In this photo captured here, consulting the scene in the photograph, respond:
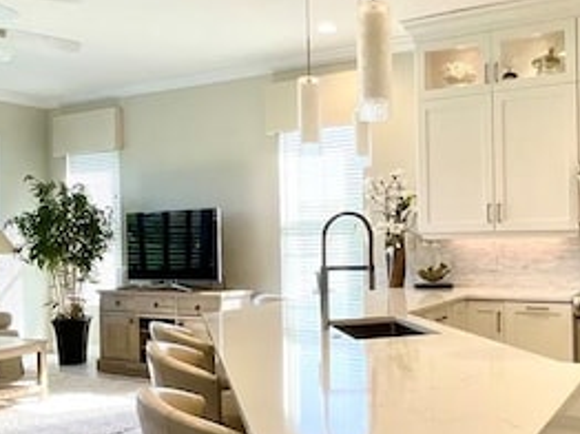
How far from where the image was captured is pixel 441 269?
4952 millimetres

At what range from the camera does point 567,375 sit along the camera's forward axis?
176 cm

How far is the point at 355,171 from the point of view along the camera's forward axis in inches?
224

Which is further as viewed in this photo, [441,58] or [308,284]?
[308,284]

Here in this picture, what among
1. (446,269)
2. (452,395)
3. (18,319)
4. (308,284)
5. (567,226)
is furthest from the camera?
(18,319)

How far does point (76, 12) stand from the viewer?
4871 mm

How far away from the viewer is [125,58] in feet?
20.0

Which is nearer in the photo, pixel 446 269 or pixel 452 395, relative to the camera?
pixel 452 395

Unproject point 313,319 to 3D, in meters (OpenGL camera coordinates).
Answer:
(0.13, -0.52, -3.15)

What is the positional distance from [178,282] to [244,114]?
184cm

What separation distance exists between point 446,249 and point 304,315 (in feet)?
7.12

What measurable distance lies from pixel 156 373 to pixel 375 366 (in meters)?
0.92

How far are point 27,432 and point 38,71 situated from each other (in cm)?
363

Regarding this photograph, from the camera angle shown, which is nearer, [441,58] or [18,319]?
[441,58]

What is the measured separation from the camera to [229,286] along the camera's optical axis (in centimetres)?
652

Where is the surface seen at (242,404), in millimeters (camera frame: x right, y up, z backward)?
(-111, -477, -1605)

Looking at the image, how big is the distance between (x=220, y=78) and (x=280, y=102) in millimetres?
906

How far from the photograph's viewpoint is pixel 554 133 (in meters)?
4.29

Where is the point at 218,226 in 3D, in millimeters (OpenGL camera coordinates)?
(-663, -115, -6373)

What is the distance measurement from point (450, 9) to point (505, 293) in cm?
212

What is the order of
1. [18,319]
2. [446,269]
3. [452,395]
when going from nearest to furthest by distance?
[452,395] → [446,269] → [18,319]

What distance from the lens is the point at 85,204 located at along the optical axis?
280 inches

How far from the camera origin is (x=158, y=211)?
6987 mm
